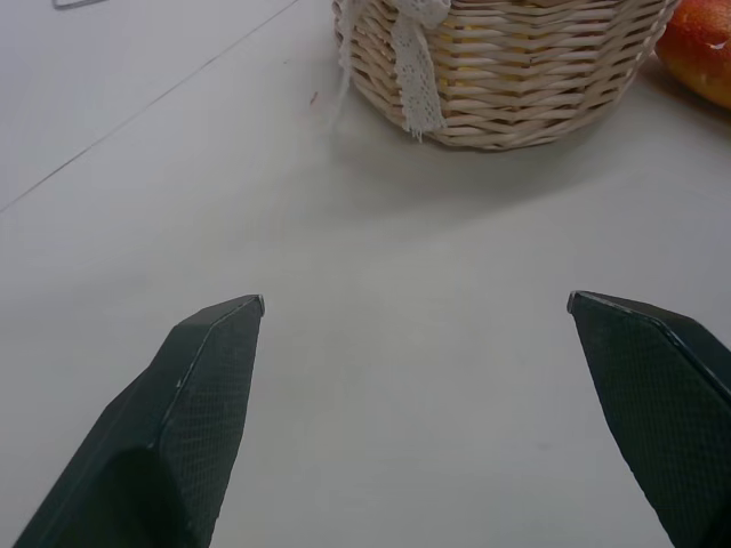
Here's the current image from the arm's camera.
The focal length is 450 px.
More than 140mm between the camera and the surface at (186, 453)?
No

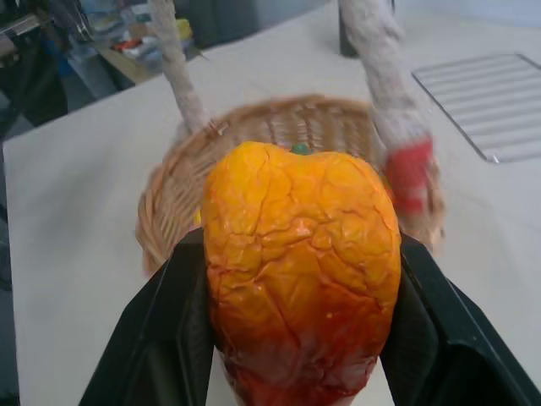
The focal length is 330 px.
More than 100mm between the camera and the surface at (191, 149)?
Yes

